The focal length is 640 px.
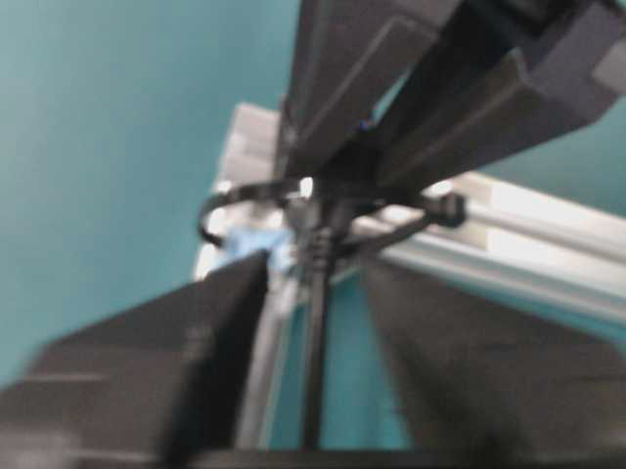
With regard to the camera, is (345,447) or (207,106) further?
(207,106)

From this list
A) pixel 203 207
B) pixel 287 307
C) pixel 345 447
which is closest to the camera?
pixel 203 207

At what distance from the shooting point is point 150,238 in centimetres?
20.9

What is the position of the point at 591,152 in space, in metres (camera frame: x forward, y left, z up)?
(0.270, -0.120, 0.039)

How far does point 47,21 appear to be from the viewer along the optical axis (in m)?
0.22

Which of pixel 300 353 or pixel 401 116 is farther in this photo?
pixel 300 353

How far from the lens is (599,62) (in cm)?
10.8

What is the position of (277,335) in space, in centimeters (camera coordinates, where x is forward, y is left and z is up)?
(18.2, 0.9, -2.6)

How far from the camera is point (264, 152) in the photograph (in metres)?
0.20

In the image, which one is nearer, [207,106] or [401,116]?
[401,116]

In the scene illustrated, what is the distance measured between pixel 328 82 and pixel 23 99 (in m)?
0.14

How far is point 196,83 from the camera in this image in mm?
231

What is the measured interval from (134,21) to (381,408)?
16.4cm

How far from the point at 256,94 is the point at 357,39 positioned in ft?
0.46

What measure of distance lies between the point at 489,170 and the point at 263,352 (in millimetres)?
127

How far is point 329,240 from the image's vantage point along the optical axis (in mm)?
155

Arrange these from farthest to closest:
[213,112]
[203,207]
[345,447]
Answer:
[213,112] > [345,447] > [203,207]

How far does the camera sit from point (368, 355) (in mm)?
217

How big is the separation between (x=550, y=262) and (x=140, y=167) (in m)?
0.14

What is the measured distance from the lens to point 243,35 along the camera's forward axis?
0.24 meters

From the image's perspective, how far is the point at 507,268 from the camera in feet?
0.70

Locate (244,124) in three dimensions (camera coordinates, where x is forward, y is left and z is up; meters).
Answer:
(0.201, 0.021, 0.038)

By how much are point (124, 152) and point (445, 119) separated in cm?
12.3
